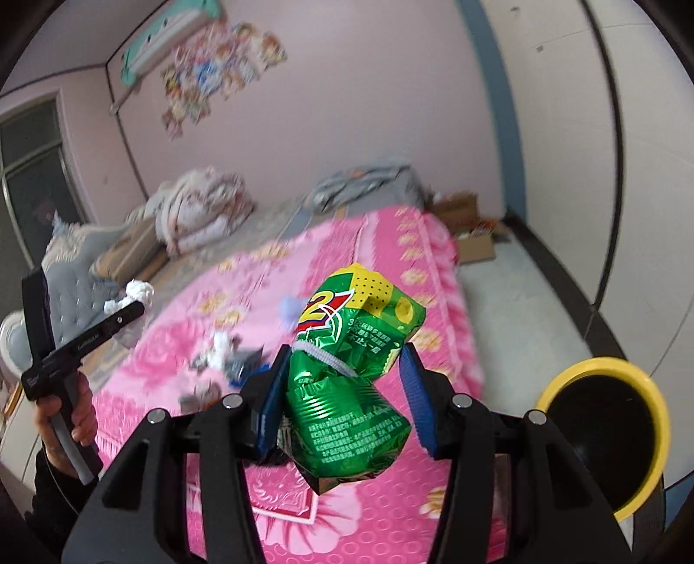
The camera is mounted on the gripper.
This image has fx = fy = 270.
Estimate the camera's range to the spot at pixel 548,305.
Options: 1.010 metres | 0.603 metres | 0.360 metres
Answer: 1.010 metres
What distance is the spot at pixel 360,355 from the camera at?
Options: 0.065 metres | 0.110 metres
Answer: 0.110 metres
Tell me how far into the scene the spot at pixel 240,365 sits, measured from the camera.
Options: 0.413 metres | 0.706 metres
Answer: 0.413 metres
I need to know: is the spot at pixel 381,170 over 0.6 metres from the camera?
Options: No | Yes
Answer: Yes
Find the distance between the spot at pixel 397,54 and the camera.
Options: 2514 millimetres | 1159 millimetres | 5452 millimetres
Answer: 1159 millimetres
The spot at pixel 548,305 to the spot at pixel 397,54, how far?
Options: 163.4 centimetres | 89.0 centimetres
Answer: 163.4 centimetres
